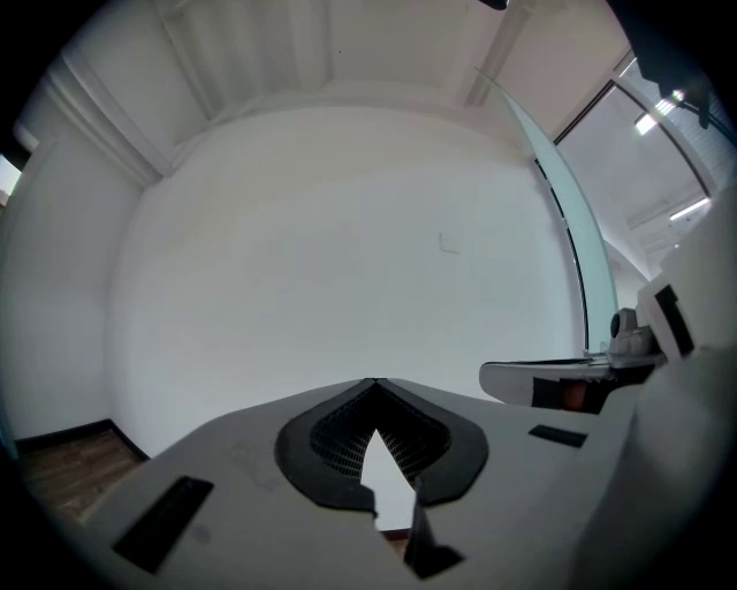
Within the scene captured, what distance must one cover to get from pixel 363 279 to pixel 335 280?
9.8 cm

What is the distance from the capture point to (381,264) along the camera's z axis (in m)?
0.632

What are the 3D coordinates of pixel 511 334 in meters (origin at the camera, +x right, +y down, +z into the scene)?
(0.613, 0.180, 0.632)

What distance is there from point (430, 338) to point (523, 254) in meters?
0.677

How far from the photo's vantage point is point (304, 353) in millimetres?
555

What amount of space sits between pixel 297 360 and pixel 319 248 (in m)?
0.409

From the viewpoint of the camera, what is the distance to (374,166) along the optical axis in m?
0.718

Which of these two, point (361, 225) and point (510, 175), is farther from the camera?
point (510, 175)

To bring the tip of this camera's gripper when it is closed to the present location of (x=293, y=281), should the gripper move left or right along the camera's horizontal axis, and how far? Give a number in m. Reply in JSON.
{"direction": "left", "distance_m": 0.291}

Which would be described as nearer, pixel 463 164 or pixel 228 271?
pixel 228 271

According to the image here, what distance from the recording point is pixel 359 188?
687 millimetres

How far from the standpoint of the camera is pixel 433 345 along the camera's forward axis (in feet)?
1.954

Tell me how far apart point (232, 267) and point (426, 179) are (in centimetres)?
94.6

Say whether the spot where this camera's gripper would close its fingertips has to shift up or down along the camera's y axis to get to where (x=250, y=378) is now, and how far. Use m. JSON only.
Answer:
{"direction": "down", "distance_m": 0.255}

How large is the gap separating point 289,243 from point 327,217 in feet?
0.598

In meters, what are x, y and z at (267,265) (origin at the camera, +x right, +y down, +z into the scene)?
(-0.393, -0.106, 0.598)

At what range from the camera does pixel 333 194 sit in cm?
67.3

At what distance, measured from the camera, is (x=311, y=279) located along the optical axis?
0.602 meters

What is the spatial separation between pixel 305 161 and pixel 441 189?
670mm

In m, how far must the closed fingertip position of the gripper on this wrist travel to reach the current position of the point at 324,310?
0.506

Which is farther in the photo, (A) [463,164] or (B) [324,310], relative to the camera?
(A) [463,164]

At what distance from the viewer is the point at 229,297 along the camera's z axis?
1.855ft

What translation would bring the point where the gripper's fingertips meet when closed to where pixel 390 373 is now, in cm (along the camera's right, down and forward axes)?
(5.8, 22.3, 45.5)

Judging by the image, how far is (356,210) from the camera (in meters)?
0.665

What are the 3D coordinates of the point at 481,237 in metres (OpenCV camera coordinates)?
(0.501, -0.254, 0.697)
